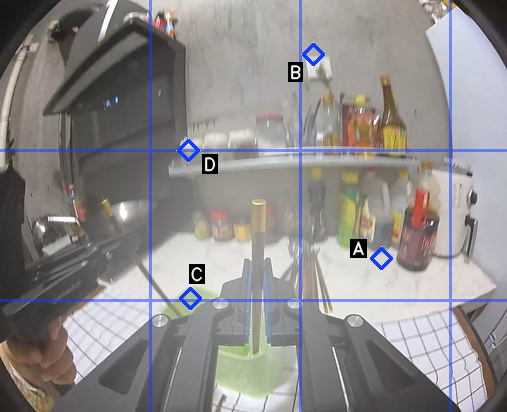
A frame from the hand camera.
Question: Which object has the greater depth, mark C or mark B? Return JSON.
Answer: {"answer": "mark B"}

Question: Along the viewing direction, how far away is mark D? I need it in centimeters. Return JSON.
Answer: {"answer_cm": 59.7}

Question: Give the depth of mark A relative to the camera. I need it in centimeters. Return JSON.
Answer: {"answer_cm": 49.7}

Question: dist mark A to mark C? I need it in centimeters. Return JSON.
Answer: {"answer_cm": 53.9}

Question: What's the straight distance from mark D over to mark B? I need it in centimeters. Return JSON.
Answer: {"answer_cm": 56.1}

